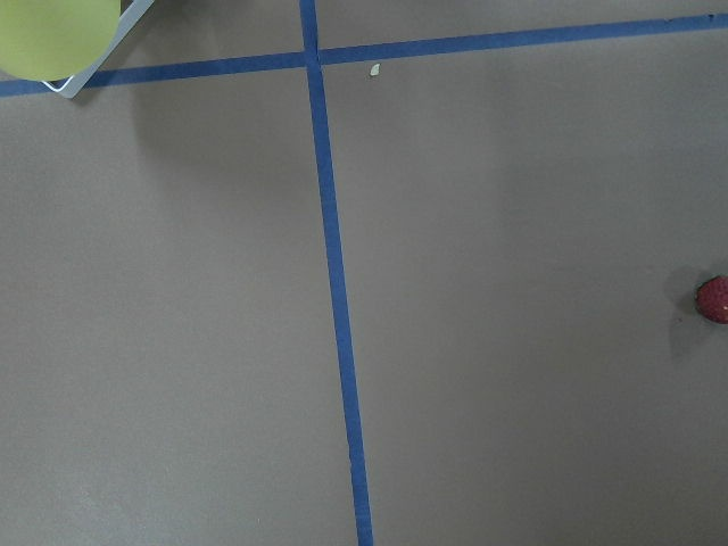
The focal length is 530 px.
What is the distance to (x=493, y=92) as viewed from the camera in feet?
1.131

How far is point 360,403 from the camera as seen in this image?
0.347m

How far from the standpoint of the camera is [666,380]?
0.353 meters

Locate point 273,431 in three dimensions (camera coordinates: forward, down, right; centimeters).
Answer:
(34.5, 10.1, -5.9)

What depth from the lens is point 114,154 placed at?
33.7 centimetres

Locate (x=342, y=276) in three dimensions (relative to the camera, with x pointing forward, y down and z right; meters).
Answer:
(0.344, 0.001, -0.014)

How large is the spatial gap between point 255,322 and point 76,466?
148 mm

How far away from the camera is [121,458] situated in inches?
13.47

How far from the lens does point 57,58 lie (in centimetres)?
24.7

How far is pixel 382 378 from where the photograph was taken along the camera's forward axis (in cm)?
34.7

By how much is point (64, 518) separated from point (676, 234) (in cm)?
44.3

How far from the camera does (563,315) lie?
35.0 centimetres

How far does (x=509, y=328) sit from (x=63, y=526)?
31.8cm

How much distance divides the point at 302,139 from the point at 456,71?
11.0cm

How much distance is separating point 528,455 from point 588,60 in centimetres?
26.3

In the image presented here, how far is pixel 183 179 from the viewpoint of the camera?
0.339 metres

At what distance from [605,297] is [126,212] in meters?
0.317

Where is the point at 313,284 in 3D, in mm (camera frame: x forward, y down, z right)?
(344, 6, -33)
